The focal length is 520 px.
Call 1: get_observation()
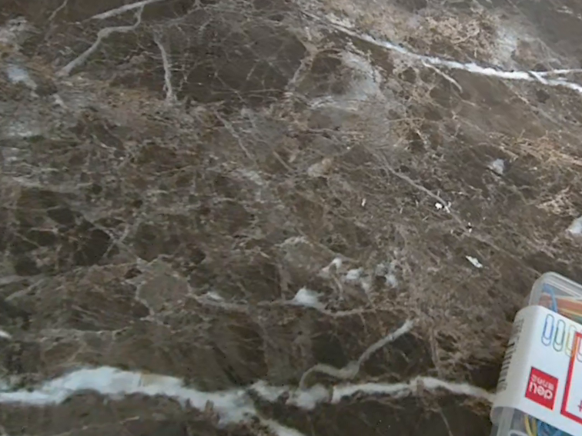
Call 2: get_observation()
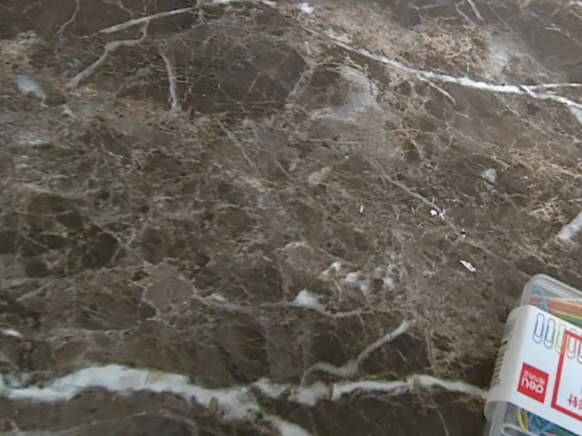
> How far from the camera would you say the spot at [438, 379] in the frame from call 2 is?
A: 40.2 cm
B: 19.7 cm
B
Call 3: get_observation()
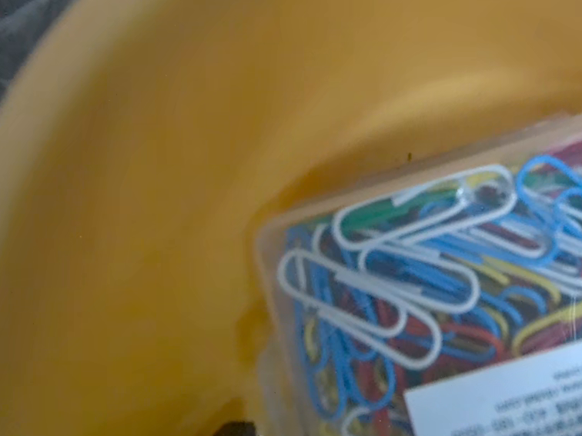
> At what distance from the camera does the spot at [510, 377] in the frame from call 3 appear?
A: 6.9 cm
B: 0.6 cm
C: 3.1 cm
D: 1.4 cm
A
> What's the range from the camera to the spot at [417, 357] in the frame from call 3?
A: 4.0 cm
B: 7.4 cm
B
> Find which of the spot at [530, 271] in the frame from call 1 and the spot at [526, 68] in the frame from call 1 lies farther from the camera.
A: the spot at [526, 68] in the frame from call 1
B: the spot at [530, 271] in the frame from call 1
A
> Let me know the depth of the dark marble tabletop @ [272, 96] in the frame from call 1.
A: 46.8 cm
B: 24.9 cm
B
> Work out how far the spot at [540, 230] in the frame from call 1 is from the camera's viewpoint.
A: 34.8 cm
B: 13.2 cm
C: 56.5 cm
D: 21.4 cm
D
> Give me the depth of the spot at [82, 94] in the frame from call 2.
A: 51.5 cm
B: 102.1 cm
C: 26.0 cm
C
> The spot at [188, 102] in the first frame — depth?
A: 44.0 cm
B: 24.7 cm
B
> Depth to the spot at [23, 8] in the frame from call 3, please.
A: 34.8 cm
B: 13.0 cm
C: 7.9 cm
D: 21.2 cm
B
